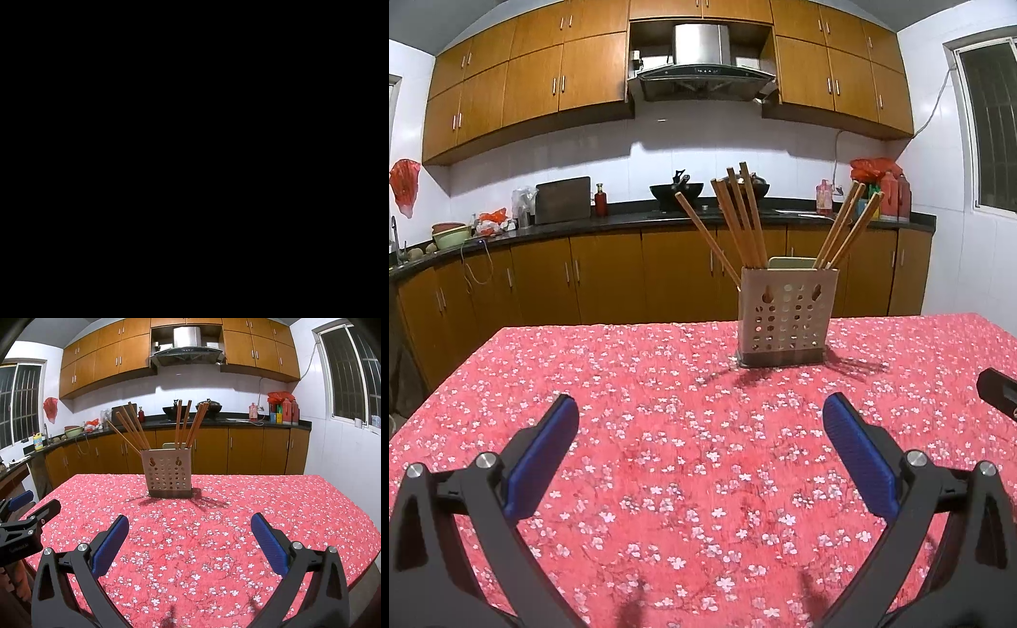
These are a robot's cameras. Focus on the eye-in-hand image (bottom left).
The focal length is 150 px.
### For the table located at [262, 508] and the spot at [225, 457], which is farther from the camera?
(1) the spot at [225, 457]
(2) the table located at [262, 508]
(1)

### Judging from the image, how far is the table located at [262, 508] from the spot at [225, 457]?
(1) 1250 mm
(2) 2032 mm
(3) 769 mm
(1)

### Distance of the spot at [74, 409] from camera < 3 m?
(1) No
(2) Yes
(2)

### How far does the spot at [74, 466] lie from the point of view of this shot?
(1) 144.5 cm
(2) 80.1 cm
(1)

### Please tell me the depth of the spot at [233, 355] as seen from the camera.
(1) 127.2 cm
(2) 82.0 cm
(1)

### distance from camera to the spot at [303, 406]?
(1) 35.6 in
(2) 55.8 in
(2)

